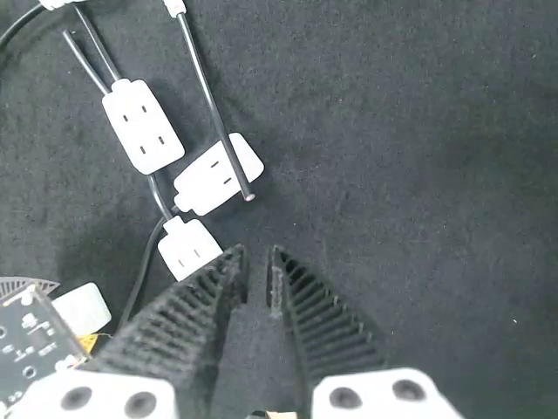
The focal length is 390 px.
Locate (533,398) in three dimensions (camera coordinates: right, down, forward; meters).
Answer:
(0.173, 0.130, 0.262)

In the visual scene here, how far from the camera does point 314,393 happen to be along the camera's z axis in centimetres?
7.5

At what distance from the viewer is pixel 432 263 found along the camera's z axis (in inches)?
9.92

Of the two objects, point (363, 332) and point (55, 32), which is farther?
point (55, 32)

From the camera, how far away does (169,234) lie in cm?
24.5

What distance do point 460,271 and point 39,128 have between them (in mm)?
283

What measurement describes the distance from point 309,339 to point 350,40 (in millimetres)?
195

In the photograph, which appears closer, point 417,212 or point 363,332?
point 363,332

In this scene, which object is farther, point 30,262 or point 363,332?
point 30,262

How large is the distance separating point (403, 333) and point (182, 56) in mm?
225

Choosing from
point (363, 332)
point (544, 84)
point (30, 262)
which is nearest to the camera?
point (363, 332)

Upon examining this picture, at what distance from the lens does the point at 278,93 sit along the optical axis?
24.1 centimetres

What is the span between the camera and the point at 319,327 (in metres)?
0.094

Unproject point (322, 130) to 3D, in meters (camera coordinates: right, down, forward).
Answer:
(0.030, -0.045, 0.243)

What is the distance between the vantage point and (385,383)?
0.249 feet

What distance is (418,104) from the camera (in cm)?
23.7

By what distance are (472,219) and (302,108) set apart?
0.413ft

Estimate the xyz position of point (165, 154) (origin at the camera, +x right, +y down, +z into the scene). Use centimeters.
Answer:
(-6.3, -2.8, 23.0)

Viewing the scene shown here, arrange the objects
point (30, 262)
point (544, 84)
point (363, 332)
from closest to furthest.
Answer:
point (363, 332), point (544, 84), point (30, 262)

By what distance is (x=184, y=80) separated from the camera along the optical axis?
9.57 inches

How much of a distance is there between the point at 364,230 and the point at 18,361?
0.198 m

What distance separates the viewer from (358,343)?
0.090 meters

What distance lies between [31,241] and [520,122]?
31.8 cm
